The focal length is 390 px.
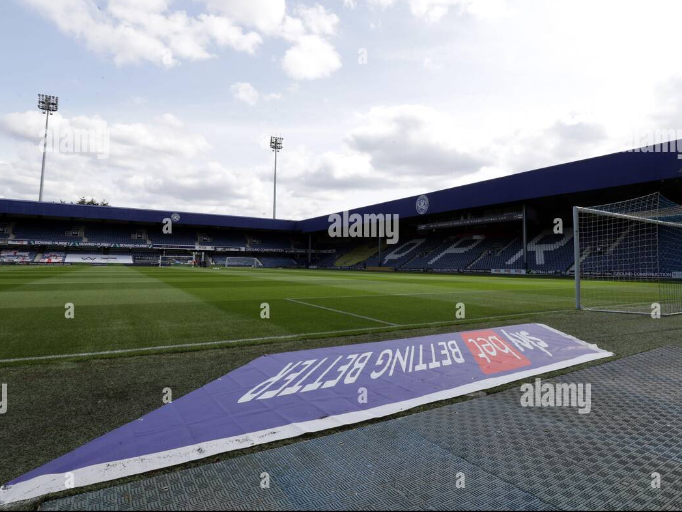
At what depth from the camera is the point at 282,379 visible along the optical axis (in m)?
4.29

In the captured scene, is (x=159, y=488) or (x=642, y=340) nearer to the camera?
(x=159, y=488)

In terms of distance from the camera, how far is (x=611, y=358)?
490 cm

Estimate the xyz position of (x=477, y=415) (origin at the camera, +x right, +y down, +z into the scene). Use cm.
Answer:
(116, 135, 320)

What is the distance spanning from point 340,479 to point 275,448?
64cm

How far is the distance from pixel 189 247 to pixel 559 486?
73.0m

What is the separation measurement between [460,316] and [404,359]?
443 cm

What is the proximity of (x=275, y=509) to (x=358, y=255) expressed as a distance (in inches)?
2572

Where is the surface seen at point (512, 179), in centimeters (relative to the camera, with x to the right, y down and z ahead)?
(1676, -748, 3670)

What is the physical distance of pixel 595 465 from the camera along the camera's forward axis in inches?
90.3

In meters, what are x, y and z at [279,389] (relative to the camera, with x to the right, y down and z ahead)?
(-0.62, 1.36, 3.96)

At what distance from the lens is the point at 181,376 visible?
175 inches

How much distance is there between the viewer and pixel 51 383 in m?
4.22

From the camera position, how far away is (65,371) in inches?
183

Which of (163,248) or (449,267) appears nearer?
(449,267)

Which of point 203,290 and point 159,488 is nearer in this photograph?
point 159,488

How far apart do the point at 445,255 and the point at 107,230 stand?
55.9 m

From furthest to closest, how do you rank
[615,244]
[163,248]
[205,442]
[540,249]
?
[163,248], [540,249], [615,244], [205,442]

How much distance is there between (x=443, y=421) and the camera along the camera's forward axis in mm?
3111

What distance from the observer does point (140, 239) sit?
68.2 meters

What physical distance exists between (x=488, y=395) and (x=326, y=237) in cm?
7445

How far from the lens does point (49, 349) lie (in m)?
5.74

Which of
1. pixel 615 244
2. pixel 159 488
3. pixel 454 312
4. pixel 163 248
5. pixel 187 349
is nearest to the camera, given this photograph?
pixel 159 488
